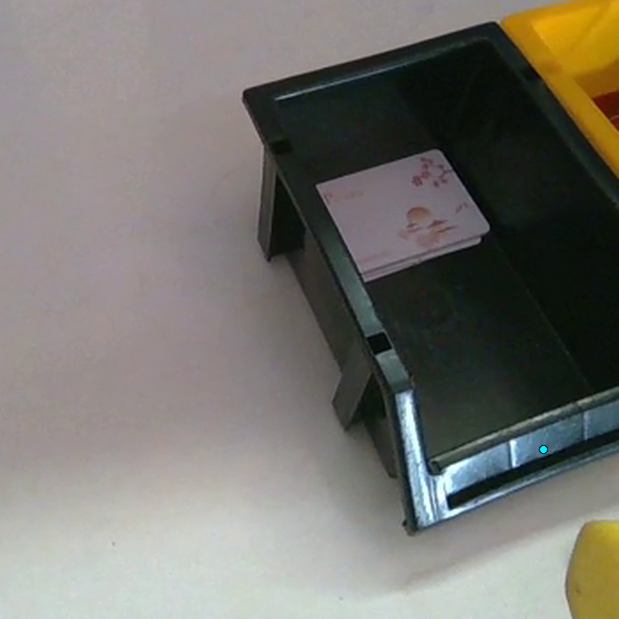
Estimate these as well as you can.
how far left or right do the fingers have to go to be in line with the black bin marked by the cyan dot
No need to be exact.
The left/right displacement of the black bin marked by the cyan dot relative to the tool tip is 12 centimetres right.
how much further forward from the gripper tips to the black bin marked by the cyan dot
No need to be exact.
In the gripper's forward direction, the gap from the tips to the black bin marked by the cyan dot measures 14 centimetres.
